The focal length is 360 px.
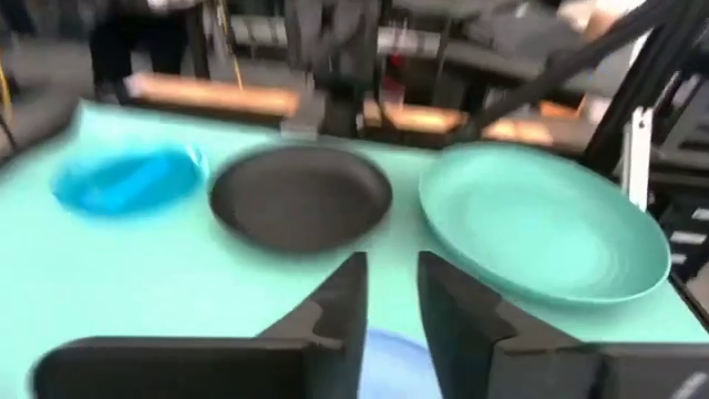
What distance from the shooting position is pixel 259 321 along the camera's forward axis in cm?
28.0

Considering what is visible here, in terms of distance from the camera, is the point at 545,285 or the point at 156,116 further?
the point at 156,116

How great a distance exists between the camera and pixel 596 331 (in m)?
0.295

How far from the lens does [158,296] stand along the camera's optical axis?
292 millimetres

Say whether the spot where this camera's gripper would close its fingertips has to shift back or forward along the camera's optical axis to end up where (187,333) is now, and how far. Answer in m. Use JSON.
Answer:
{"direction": "forward", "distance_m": 0.160}

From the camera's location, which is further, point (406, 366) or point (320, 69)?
point (320, 69)

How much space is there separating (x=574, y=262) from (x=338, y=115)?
326mm

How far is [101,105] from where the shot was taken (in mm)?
524

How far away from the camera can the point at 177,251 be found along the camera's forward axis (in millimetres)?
330

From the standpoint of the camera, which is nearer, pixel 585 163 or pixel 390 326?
pixel 390 326

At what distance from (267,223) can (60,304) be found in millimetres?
176

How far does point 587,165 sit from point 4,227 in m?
0.685

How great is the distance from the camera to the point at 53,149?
17.45 inches

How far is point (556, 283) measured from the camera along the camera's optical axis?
33.3cm

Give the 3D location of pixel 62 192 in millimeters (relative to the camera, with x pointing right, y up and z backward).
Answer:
(-314, 12, -377)

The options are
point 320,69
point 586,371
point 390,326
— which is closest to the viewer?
point 586,371

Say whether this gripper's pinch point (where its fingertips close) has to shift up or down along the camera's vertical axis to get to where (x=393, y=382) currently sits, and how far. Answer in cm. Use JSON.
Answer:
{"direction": "down", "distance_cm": 9.9}

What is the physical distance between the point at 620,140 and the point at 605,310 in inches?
10.39

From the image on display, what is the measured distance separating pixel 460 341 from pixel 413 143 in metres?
0.454

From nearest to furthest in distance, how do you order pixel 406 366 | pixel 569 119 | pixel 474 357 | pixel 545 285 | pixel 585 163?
pixel 474 357, pixel 406 366, pixel 545 285, pixel 585 163, pixel 569 119

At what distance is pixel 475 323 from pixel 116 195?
1.394 ft

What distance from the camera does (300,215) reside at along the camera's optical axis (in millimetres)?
375

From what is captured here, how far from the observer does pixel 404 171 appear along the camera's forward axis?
1.496ft

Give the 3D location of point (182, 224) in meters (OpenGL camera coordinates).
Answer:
(-0.176, -0.021, -0.357)

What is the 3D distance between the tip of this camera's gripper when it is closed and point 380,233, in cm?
25.7

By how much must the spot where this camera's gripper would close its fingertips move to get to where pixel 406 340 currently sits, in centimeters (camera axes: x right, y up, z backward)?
(2.5, -8.0, -14.8)

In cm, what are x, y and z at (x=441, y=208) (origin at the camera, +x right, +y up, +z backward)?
(9.4, -0.6, -40.3)
